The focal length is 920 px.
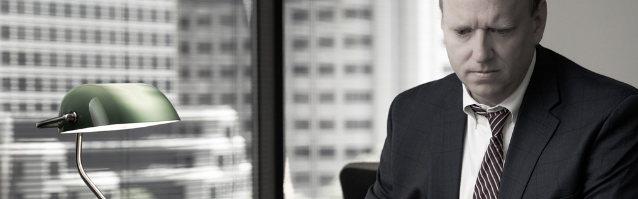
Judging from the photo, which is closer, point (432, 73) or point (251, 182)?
point (251, 182)

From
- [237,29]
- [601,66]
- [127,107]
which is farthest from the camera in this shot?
[601,66]

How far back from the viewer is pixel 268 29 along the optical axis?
150 inches

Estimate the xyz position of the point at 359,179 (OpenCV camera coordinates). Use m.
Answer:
(0.11, 0.21, 2.38)

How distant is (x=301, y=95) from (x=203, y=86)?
0.51 m

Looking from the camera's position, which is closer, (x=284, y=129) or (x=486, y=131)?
(x=486, y=131)

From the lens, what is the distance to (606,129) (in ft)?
4.74

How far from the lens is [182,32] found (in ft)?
11.6

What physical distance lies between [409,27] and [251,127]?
3.28ft

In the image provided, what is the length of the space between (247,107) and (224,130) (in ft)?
0.50

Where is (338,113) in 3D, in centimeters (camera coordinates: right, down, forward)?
(9, 6, 402)

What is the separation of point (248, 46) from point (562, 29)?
1.69 m

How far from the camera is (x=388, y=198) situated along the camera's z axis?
1669 millimetres

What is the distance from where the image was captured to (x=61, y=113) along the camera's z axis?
4.71ft

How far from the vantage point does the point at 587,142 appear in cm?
146

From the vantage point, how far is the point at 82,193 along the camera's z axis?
325 cm

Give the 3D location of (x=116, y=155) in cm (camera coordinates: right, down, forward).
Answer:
(-72, 20, 335)

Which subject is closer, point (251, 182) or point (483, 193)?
point (483, 193)

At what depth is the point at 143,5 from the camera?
11.3ft

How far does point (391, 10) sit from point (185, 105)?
3.86 ft

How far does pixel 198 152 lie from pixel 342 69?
804 mm

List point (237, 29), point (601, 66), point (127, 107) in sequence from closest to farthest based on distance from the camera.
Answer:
point (127, 107), point (237, 29), point (601, 66)

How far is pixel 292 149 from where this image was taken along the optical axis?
3.90 meters
